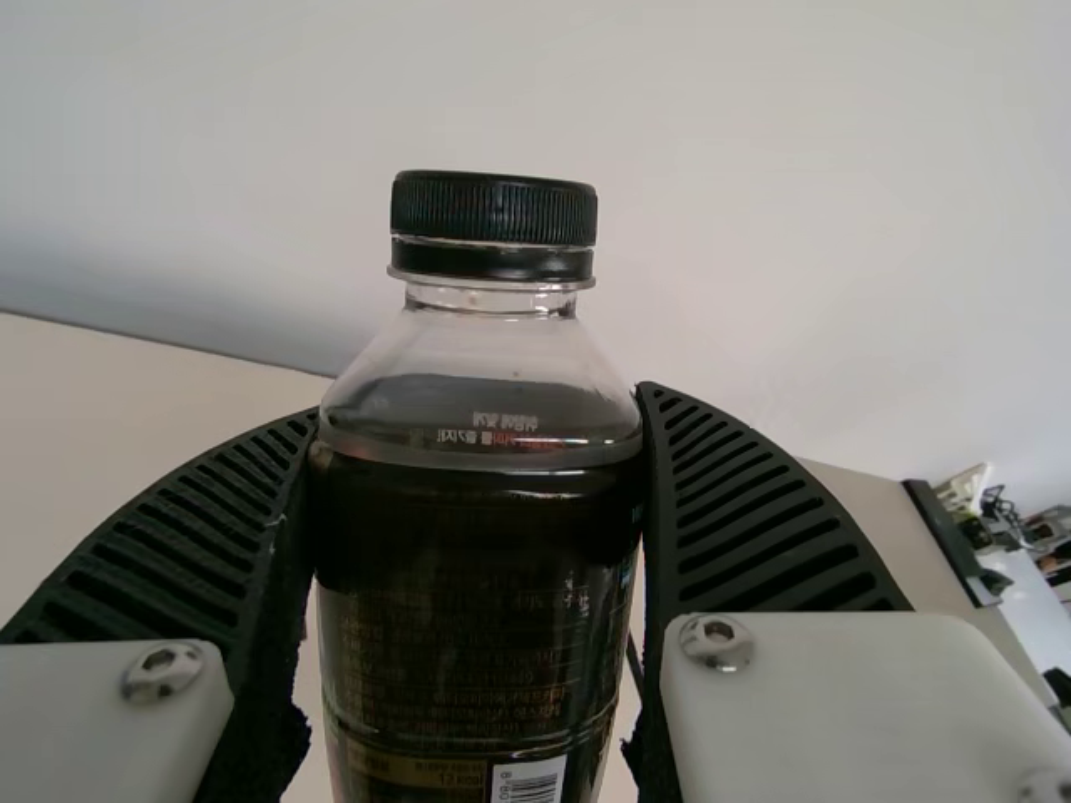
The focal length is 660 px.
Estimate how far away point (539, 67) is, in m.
0.487
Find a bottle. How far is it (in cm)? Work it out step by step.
Location: (476, 636)
Opposite edges: (308, 486), (641, 486)
Apparent size = 641 - 308 = 333 px
Real size ~ 5.3 cm
Distance from the camera = focal length * real size / apparent size = 660 * 5.3 / 333 = 10.5 cm
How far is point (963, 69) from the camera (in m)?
0.555
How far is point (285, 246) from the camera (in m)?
0.553
